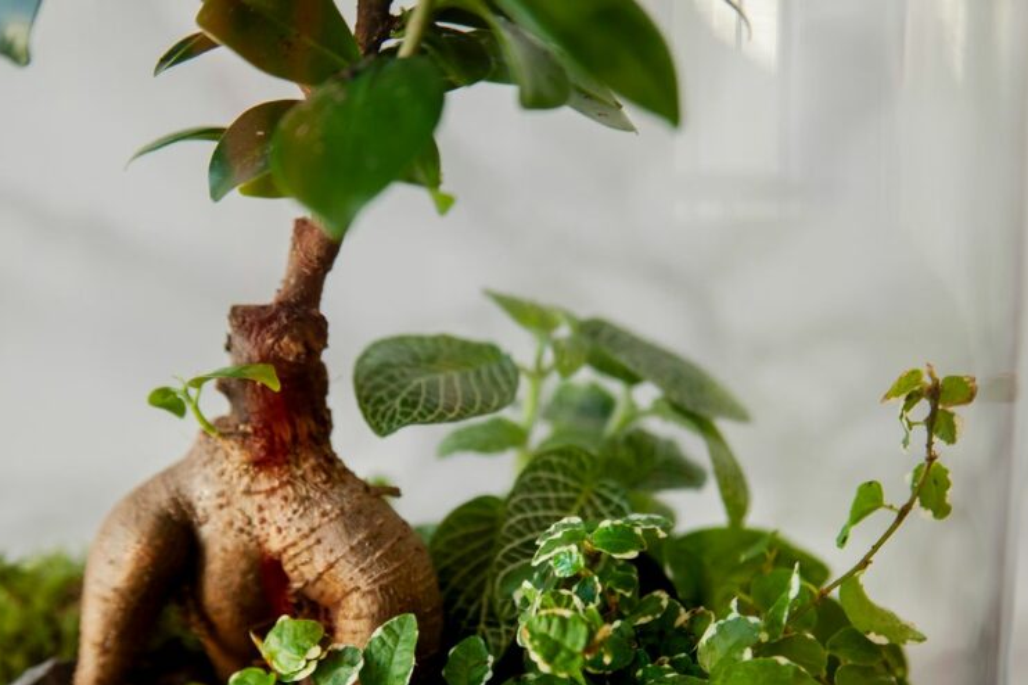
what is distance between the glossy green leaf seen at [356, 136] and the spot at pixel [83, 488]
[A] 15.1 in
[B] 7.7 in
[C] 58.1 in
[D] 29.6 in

[B] 7.7 in

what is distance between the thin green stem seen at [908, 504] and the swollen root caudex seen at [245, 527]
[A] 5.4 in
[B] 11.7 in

[A] 5.4 in

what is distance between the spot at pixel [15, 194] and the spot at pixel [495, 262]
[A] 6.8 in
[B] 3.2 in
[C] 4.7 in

[C] 4.7 in

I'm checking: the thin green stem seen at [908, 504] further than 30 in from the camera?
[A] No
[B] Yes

[A] No

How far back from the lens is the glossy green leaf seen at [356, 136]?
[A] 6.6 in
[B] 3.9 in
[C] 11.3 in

[C] 11.3 in

